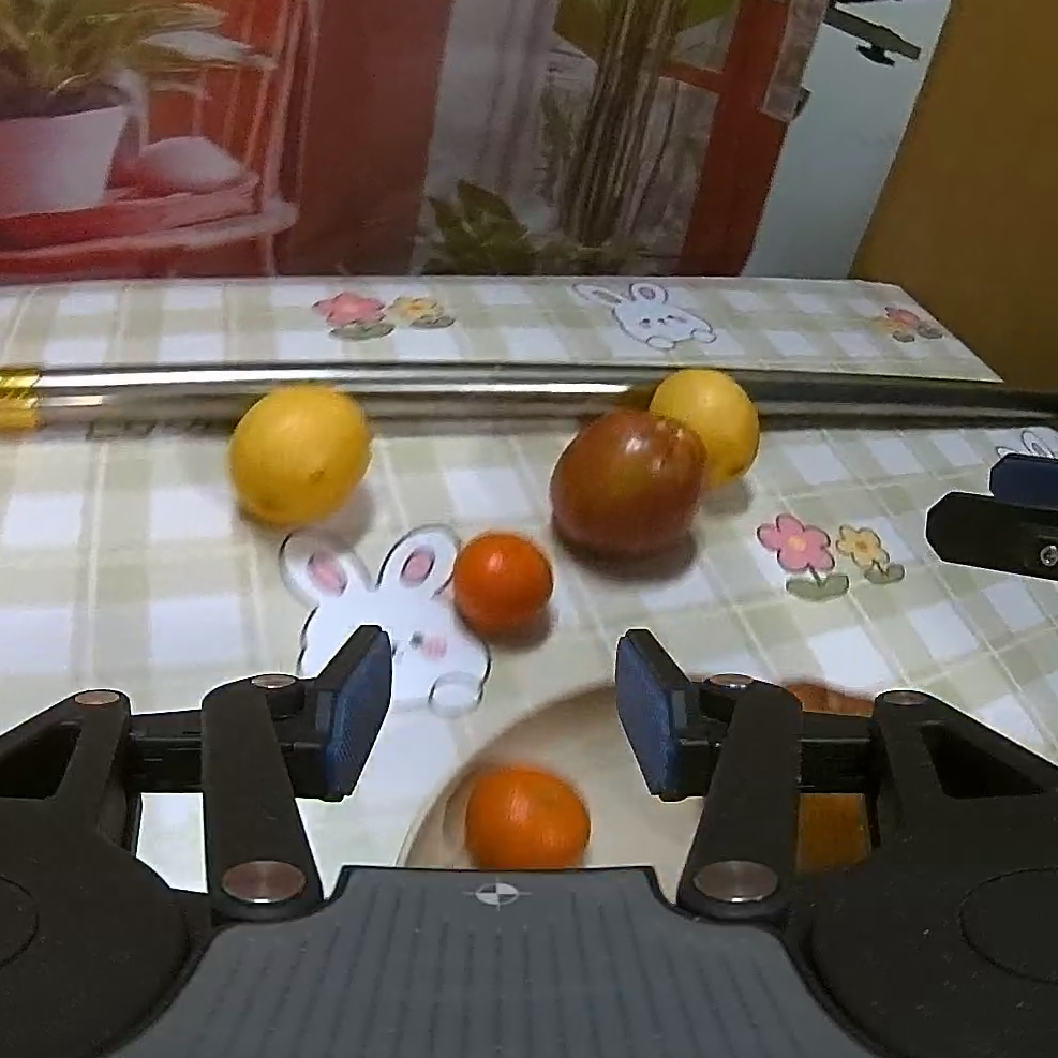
Turn the picture a quarter turn clockwise: would the red-brown apple located at (626, 496) be above or below the long metal rod located at (405, 386)?
Options: below | above

below

In a horizontally flipped copy of this image, which side of the long metal rod located at (405, 386) would the red-brown apple located at (626, 496) be on, left or right?
Options: right | left

left

